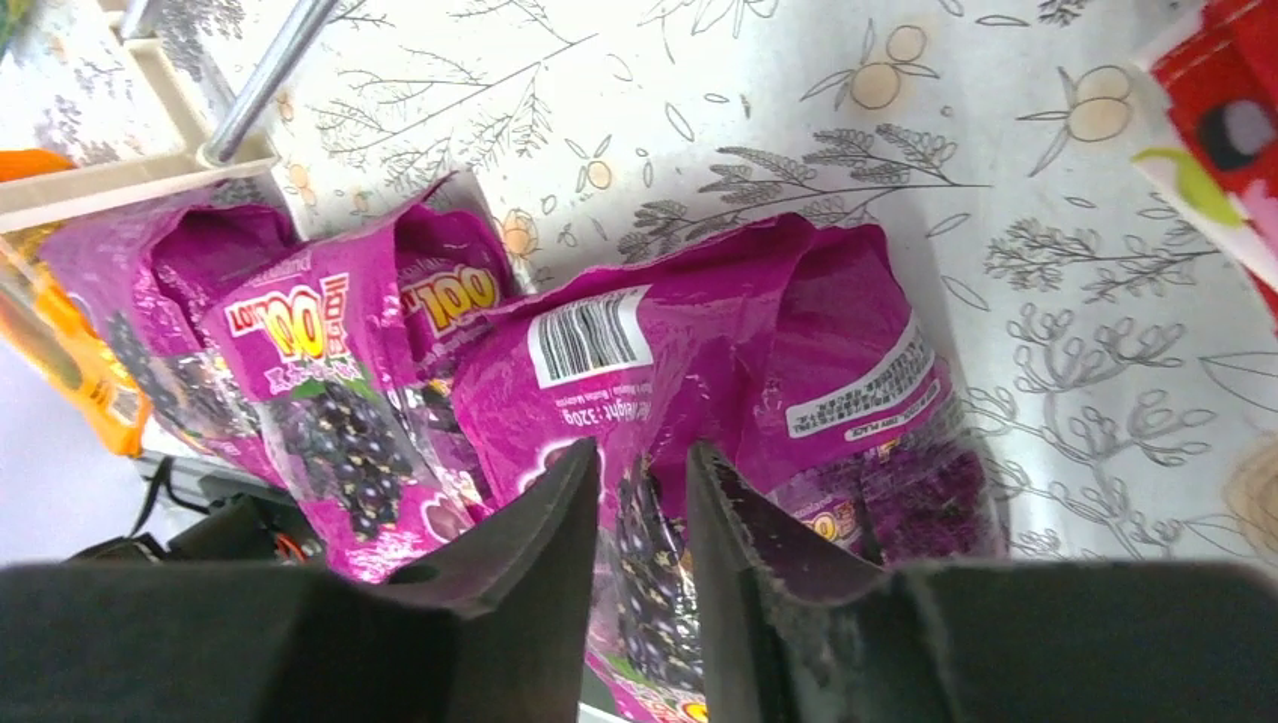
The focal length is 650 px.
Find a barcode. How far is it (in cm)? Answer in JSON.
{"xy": [588, 342], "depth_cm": 16.9}
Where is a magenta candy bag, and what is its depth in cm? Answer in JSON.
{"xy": [743, 345], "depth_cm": 13.8}
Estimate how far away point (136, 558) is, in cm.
45.4
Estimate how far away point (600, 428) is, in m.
0.17
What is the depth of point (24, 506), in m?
0.65
